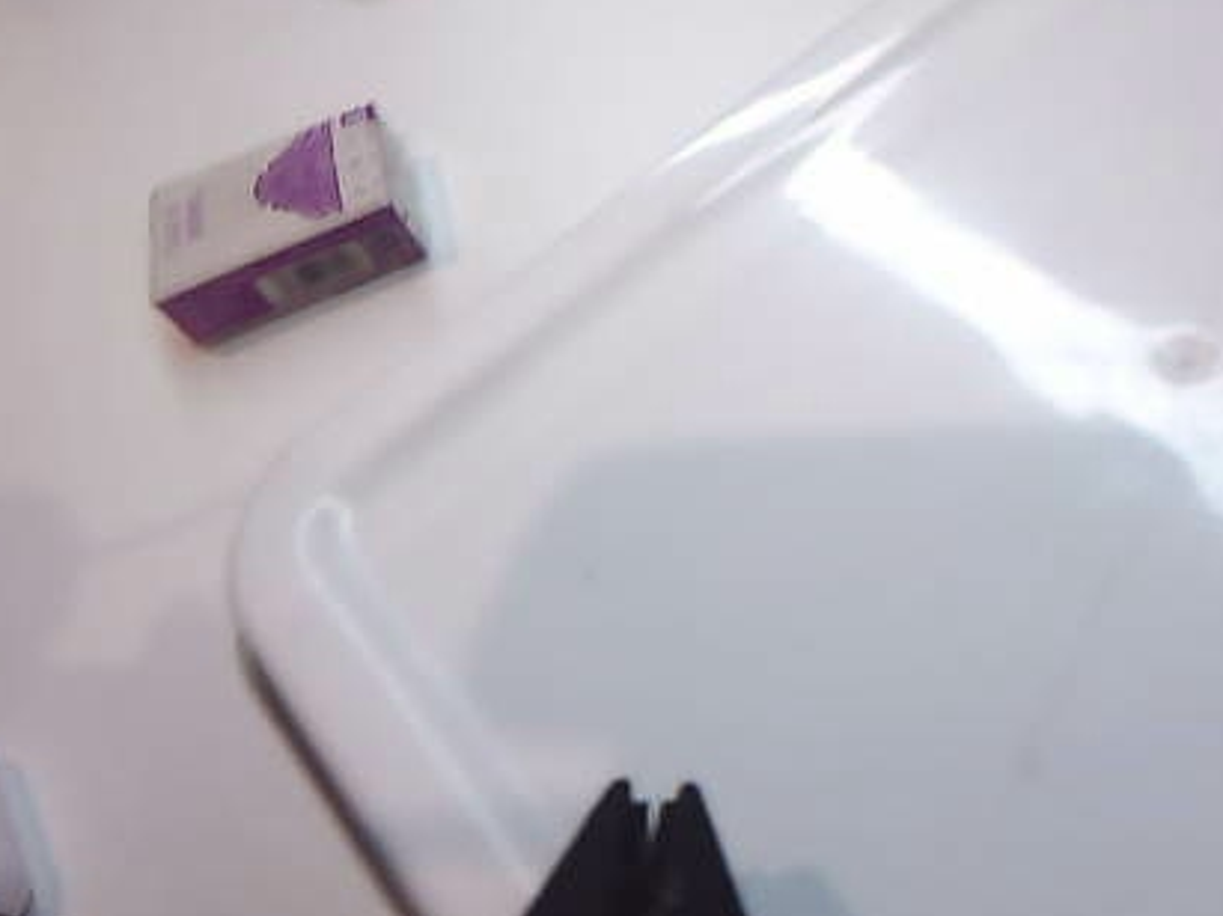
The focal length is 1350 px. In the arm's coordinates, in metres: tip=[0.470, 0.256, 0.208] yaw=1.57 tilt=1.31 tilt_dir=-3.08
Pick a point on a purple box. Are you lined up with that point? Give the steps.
Purple box: at (299, 224)
Going straight down, the gripper lands: below the image
Gap right in the image ~ -0.172 m
Gap up in the image ~ 0.248 m
Image right, in the arm's axes = (cos(yaw), sin(yaw)) = (cos(1.57), sin(1.57)) = (0.001, 1.000)
Image up, in the arm's axes = (-sin(yaw), cos(yaw)) = (-1.000, 0.001)
Move = gap right * image right + gap up * image up = -0.172 * (0.001, 1.000) + 0.248 * (-1.000, 0.001) = (-0.248, -0.172) m
Target = tip + move = (0.470, 0.256) + (-0.248, -0.172) = (0.222, 0.084) m
Length of the move = sqrt((-0.248)**2 + (-0.172)**2) = 0.302 m
Lined up (within 0.02 m)? 0.302 >= 0.02, so no
